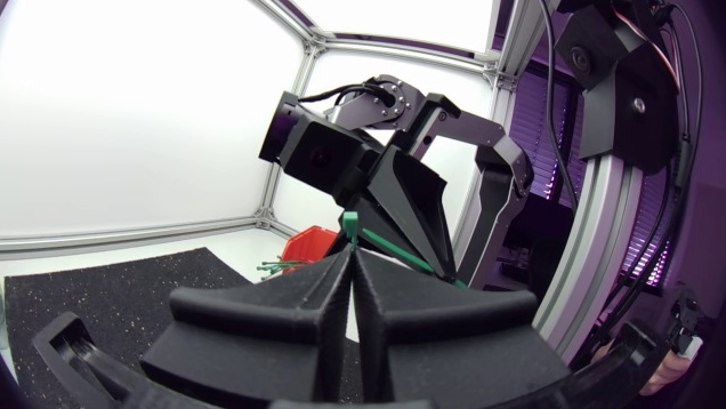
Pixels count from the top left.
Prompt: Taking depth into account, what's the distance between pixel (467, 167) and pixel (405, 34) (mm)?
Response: 470 mm

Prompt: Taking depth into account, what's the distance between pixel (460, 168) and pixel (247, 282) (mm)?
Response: 689 mm

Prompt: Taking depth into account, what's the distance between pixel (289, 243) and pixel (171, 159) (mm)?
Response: 405 mm

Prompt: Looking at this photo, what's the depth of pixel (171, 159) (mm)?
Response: 558 mm

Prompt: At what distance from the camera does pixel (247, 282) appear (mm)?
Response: 555 mm

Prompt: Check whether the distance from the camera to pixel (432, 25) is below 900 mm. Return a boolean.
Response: true

